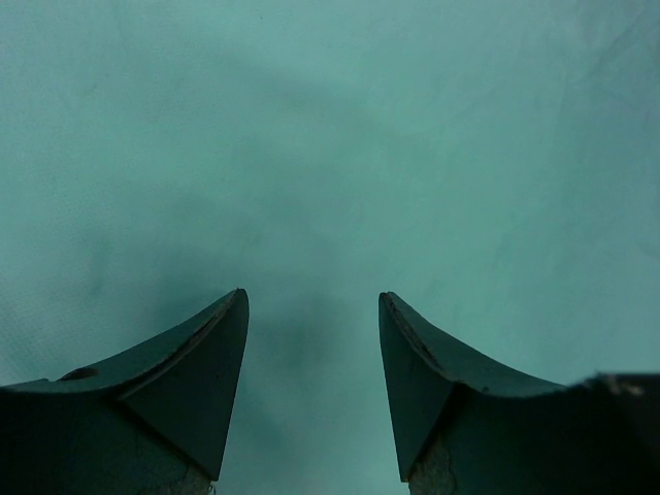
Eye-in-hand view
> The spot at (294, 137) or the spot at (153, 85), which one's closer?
The spot at (153, 85)
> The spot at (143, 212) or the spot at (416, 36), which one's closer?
The spot at (143, 212)
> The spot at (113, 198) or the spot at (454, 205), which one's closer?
The spot at (113, 198)
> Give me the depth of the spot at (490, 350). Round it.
24 cm
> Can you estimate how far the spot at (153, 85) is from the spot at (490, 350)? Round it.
23 cm
